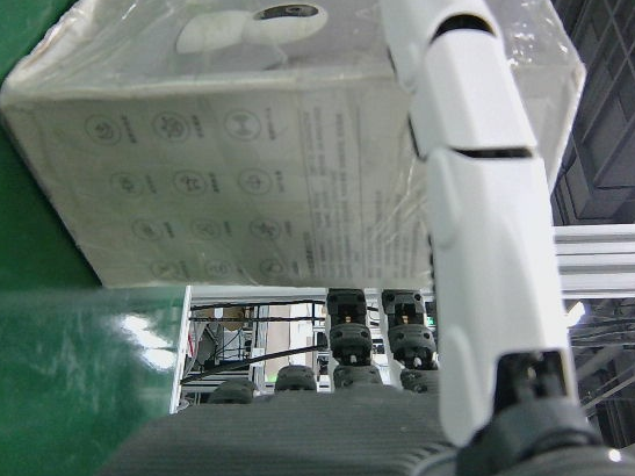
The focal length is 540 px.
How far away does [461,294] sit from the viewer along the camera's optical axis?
7.9 centimetres

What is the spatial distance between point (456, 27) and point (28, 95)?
0.386ft

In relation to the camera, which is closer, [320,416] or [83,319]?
[320,416]

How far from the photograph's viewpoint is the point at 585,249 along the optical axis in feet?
1.624

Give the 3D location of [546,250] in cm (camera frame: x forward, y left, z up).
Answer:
(8.0, -3.3, -0.2)

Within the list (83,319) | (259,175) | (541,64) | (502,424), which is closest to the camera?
(502,424)

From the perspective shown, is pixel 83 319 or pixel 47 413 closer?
pixel 47 413

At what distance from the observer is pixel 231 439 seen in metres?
0.093

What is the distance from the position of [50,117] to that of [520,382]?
5.50 inches

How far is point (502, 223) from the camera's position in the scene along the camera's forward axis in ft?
0.259

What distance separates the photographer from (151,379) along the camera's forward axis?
271 mm

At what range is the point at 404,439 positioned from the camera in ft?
0.300

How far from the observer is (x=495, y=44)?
92 mm

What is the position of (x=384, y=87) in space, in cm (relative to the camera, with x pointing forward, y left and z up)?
(13.6, -1.7, 3.8)

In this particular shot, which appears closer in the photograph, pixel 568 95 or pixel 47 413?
pixel 568 95

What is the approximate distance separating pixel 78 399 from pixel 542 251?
0.173m

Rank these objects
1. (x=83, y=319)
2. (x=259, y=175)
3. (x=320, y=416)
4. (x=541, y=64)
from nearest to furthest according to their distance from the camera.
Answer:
(x=320, y=416)
(x=541, y=64)
(x=259, y=175)
(x=83, y=319)

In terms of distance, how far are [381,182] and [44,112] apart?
9.8 cm

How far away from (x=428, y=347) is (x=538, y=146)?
8.0cm

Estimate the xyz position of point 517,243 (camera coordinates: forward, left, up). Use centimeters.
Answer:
(7.8, -2.9, -0.1)

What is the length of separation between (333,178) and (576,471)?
0.348 feet

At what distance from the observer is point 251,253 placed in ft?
0.615

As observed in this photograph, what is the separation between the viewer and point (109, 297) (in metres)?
0.221
